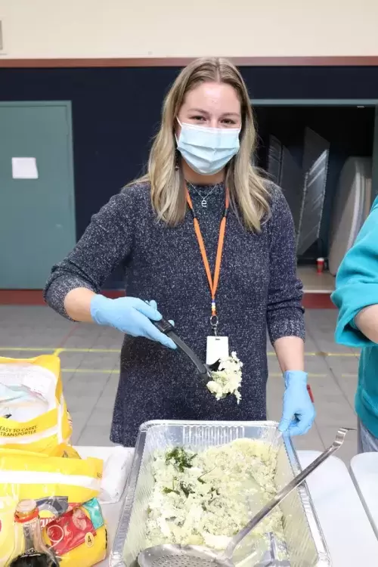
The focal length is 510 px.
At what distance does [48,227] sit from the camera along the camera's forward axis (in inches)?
224

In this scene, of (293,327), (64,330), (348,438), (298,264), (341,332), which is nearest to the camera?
(341,332)

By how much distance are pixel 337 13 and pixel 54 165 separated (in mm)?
3344

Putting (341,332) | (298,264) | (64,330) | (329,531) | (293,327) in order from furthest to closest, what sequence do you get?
(298,264) → (64,330) → (293,327) → (341,332) → (329,531)

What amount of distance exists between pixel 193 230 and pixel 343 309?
478 millimetres

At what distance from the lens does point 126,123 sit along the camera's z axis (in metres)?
5.46

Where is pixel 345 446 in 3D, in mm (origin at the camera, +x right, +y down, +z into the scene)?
(900, 935, 2902)

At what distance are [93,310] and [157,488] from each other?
0.47 metres

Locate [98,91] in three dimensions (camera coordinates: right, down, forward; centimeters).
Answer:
(-96, -205, 538)

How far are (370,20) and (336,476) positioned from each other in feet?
17.1

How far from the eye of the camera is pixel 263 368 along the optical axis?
5.15 feet

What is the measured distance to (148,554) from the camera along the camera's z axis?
2.94 feet

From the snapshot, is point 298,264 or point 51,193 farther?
point 298,264

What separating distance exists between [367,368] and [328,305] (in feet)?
14.2

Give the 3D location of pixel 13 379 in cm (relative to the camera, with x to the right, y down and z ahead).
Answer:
(-39, 22, 114)

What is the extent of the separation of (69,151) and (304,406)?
480cm

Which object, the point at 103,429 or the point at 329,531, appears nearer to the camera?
the point at 329,531

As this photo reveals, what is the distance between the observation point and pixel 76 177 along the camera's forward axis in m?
5.62

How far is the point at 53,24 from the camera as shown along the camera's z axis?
5281 mm

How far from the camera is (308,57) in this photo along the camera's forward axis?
5.21m

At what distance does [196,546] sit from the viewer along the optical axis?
0.92 metres

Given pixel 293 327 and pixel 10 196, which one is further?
pixel 10 196

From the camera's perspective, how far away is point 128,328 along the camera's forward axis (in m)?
1.29
